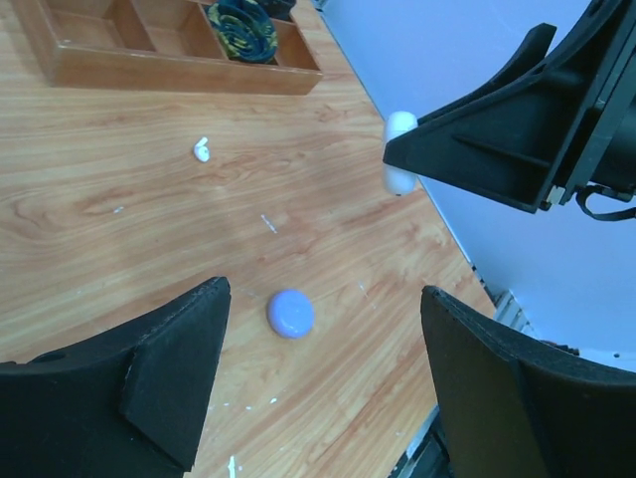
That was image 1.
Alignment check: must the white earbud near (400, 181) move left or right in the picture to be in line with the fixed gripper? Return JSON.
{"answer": "left"}
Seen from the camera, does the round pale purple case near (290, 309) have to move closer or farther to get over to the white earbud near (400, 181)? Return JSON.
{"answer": "closer"}
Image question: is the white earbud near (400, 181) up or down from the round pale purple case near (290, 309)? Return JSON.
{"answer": "up"}
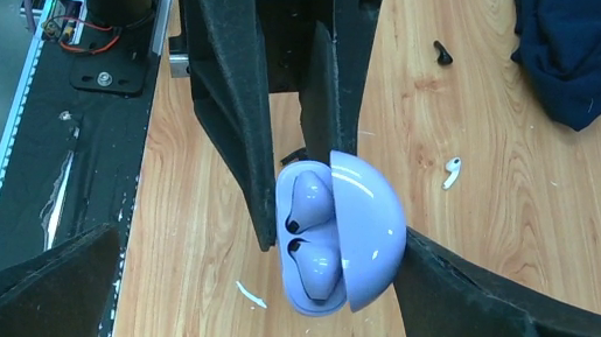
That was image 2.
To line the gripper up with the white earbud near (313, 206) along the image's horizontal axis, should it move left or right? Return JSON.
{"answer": "right"}
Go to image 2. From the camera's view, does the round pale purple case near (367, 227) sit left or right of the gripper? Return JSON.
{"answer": "right"}
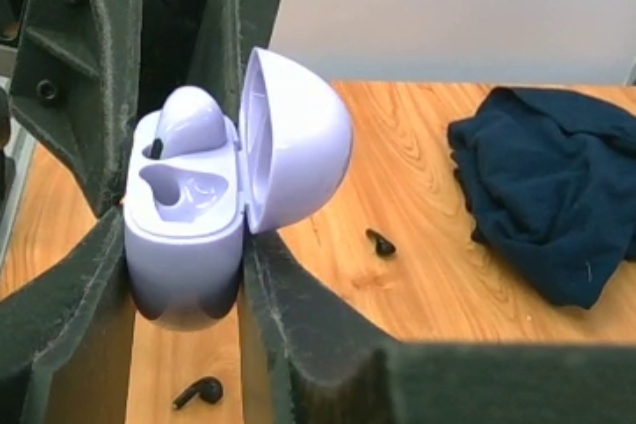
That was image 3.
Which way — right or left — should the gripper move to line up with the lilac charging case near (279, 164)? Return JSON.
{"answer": "right"}
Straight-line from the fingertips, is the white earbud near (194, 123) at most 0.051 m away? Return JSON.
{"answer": true}
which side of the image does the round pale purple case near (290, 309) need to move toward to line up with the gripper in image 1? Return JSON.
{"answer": "right"}
